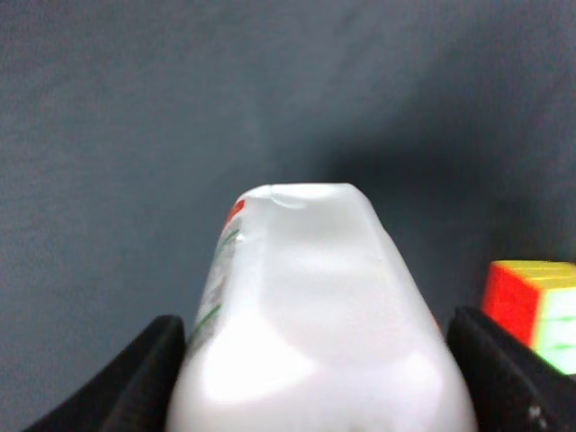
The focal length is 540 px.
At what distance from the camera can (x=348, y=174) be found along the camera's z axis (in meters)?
0.334

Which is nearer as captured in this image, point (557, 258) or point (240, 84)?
point (240, 84)

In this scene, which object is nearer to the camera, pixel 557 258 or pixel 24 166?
pixel 24 166

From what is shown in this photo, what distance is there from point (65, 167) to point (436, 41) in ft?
0.736

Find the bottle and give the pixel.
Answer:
(315, 306)

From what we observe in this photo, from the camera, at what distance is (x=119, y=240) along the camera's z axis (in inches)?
12.40

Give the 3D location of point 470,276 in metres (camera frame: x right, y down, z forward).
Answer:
(0.119, 0.039, 0.368)

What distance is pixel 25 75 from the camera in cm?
28.6

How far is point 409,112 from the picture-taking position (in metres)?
0.333

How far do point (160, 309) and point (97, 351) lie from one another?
44 millimetres

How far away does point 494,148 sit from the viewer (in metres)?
0.350

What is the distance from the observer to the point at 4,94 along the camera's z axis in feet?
0.940

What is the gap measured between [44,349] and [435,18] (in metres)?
0.298

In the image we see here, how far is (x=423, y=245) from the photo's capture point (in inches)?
13.99

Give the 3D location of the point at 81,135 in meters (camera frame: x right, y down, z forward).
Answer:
(-0.115, -0.045, 0.298)

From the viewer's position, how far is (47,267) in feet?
1.016

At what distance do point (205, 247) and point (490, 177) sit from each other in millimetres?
186
